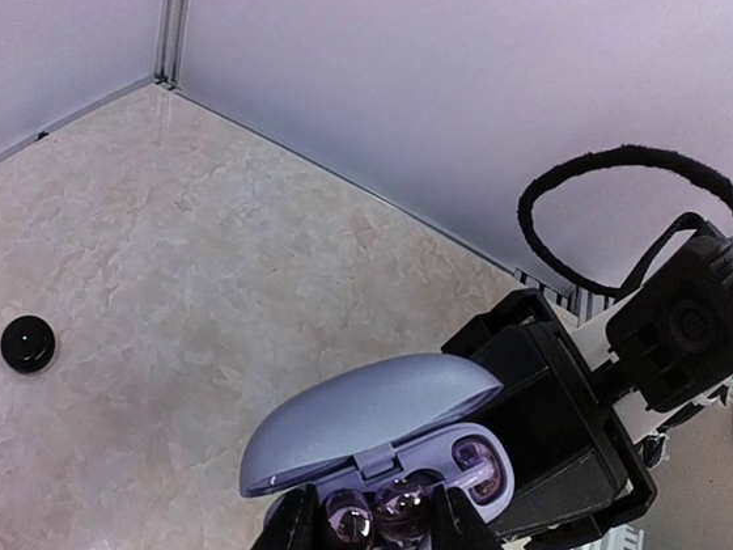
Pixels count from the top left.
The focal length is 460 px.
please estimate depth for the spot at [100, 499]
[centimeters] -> 26 cm, roughly.
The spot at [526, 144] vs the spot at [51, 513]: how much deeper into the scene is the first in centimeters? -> The gap is 30 cm.
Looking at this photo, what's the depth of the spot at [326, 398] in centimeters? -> Depth: 9 cm.
